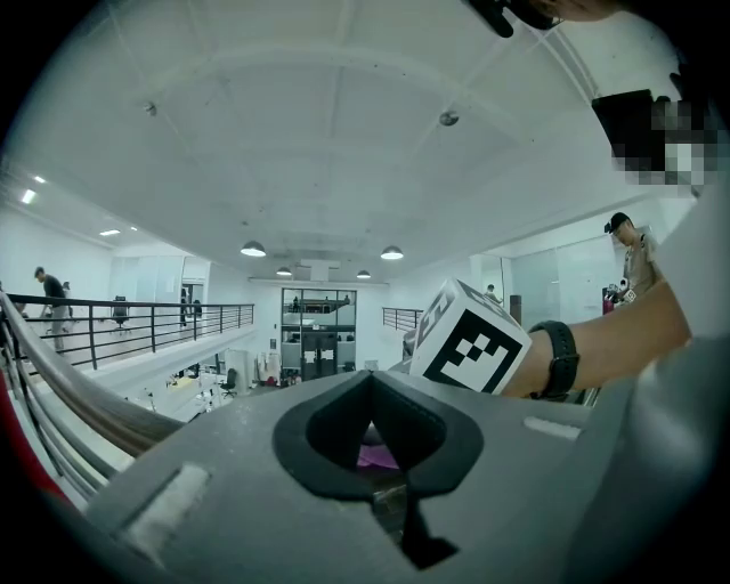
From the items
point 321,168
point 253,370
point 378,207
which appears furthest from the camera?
point 253,370

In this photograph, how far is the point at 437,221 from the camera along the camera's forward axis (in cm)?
394.4

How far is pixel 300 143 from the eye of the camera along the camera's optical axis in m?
2.209

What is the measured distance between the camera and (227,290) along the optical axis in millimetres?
4769

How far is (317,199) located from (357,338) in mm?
6000

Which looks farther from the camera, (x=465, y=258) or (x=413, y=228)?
(x=413, y=228)

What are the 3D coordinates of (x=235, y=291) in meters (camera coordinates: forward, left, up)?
(5.288, 4.665, -0.192)

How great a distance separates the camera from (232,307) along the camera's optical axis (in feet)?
16.078

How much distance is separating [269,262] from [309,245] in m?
2.191

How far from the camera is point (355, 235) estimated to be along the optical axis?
5243mm

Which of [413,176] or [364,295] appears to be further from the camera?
[364,295]

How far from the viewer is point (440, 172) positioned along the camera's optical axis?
277.6 cm

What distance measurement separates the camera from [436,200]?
11.554 feet

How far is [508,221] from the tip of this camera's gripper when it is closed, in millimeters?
3211

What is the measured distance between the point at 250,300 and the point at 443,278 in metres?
7.254

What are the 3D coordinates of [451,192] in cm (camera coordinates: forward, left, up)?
(322.1, -181.5, 202.0)

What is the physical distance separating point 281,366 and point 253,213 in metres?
6.241

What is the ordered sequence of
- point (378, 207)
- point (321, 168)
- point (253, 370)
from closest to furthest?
1. point (321, 168)
2. point (378, 207)
3. point (253, 370)

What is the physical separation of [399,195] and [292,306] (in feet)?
20.492

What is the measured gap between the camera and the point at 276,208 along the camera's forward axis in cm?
377.7

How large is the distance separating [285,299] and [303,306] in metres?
0.872

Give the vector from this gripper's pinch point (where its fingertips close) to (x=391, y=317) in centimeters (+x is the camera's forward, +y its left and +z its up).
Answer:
(688.1, -103.6, -125.2)

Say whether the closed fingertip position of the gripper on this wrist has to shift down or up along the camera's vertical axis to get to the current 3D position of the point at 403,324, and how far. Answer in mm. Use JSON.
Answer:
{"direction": "down", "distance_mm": 1330}

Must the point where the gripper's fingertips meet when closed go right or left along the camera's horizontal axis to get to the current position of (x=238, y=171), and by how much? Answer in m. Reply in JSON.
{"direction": "left", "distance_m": 2.467}

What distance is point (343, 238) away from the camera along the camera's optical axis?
5452mm

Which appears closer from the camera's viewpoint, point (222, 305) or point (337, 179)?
point (337, 179)

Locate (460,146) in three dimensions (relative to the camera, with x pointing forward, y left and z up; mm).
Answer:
(2134, -1520, 2268)
